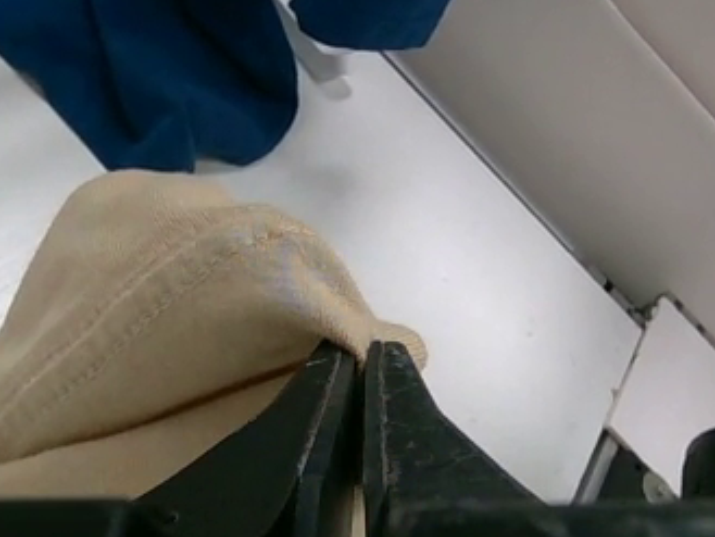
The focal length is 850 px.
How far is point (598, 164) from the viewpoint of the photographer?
71.5cm

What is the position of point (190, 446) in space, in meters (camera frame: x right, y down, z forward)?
(-0.029, 0.031, 0.150)

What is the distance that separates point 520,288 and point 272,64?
0.792 ft

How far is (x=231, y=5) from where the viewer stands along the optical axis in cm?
55.9

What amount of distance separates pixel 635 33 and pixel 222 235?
59.0 centimetres

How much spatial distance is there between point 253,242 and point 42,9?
40.5 cm

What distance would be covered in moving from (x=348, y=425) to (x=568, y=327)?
54.7 centimetres

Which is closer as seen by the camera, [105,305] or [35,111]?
[105,305]

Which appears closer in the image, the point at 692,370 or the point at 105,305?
the point at 105,305

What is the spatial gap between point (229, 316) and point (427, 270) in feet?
1.46

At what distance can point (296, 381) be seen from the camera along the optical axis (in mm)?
121

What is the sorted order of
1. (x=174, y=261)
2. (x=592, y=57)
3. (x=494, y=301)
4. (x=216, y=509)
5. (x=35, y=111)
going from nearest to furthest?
(x=216, y=509)
(x=174, y=261)
(x=35, y=111)
(x=494, y=301)
(x=592, y=57)

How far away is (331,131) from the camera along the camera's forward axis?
603 millimetres

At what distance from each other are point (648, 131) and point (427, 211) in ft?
0.69

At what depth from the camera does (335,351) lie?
13.7cm

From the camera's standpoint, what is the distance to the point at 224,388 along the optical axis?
0.499ft

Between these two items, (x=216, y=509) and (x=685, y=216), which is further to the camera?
(x=685, y=216)

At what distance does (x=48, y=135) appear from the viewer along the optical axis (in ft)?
1.52

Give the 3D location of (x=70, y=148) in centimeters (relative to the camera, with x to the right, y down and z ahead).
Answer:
(-15.5, -6.5, 46.6)

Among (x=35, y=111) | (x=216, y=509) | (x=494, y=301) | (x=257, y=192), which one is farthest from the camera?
(x=494, y=301)

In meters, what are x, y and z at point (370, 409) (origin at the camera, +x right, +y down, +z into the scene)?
(0.002, 0.017, 0.104)

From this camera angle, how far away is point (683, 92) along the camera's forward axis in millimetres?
655

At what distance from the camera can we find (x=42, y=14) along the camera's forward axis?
48.4 centimetres
